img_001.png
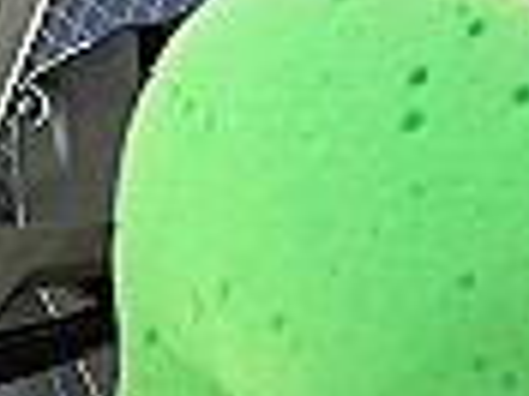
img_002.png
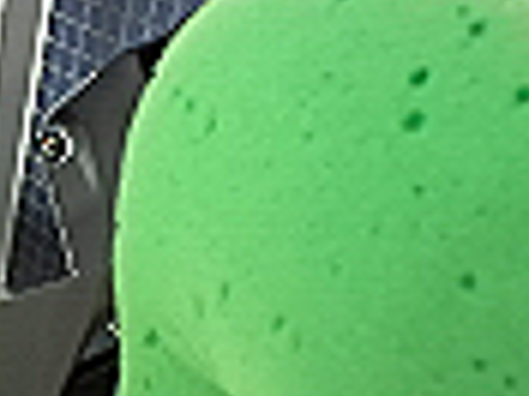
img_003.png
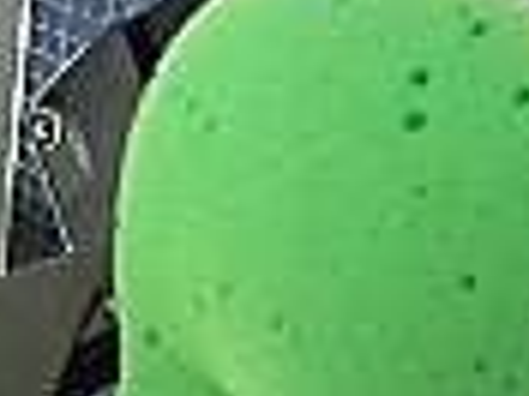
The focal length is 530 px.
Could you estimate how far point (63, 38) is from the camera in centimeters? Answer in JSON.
{"answer_cm": 103.9}
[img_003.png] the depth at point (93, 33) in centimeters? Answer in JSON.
{"answer_cm": 99.9}
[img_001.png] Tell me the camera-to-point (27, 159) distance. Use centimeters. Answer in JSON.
{"answer_cm": 68.8}
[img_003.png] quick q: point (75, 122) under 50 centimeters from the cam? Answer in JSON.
{"answer": false}
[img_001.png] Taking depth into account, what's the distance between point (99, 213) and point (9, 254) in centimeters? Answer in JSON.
{"answer_cm": 38.9}
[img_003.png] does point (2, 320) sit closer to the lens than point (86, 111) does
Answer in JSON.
{"answer": true}
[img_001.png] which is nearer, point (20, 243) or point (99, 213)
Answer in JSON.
{"answer": "point (20, 243)"}
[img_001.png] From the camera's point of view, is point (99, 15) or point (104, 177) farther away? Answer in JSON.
{"answer": "point (99, 15)"}
